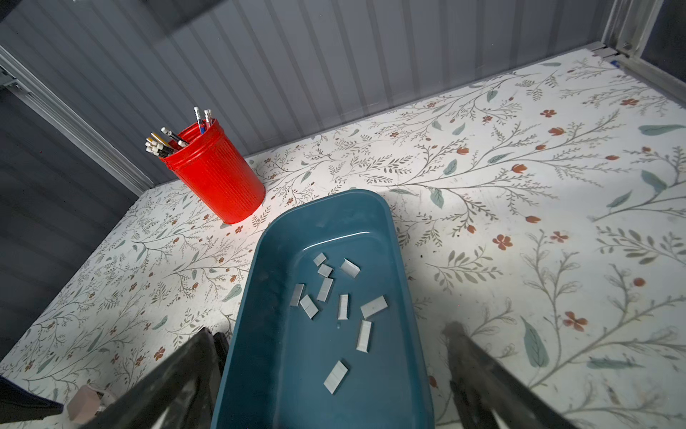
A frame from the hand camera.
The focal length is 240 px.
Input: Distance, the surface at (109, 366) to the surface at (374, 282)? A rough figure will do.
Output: 41 centimeters
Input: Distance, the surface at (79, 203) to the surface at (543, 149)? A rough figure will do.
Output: 104 centimeters
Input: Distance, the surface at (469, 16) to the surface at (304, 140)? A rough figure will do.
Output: 37 centimeters
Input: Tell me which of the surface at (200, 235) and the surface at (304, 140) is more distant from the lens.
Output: the surface at (304, 140)
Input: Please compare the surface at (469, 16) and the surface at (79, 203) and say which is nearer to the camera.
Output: the surface at (469, 16)
